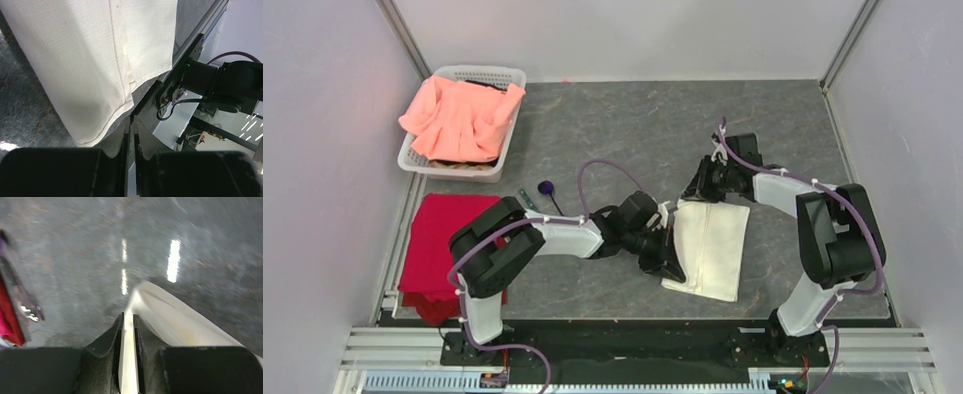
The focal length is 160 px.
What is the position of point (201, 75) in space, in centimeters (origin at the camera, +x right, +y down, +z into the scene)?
(13.1, -4.4, 30.3)

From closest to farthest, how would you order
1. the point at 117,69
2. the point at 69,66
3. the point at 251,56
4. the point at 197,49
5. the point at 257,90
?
the point at 69,66
the point at 117,69
the point at 257,90
the point at 251,56
the point at 197,49

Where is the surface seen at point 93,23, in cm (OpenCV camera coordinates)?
(-2.6, -5.2, 11.2)

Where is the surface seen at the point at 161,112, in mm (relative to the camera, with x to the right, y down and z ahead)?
(61, 28, 328)

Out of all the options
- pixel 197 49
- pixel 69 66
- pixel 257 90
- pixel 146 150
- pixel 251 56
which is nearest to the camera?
pixel 146 150

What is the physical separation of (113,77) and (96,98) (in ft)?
0.085

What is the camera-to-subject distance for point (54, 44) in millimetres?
92

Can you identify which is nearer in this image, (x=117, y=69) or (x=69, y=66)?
(x=69, y=66)

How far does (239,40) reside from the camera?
1.716 feet

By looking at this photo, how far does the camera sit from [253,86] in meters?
0.249

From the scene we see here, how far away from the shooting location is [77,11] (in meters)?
0.099

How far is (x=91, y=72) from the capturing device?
0.406 ft

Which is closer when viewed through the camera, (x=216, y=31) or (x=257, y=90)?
(x=257, y=90)

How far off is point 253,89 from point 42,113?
11.23 inches

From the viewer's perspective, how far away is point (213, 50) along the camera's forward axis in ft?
1.880

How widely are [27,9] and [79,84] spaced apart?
0.172 ft

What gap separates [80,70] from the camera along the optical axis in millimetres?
114

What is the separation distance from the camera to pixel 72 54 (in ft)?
0.342

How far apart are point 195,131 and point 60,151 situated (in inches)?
194.82

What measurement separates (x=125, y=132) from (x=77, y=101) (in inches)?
1.71

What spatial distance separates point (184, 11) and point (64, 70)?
0.222 m

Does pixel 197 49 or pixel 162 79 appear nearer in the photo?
pixel 162 79

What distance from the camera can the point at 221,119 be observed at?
3906 mm
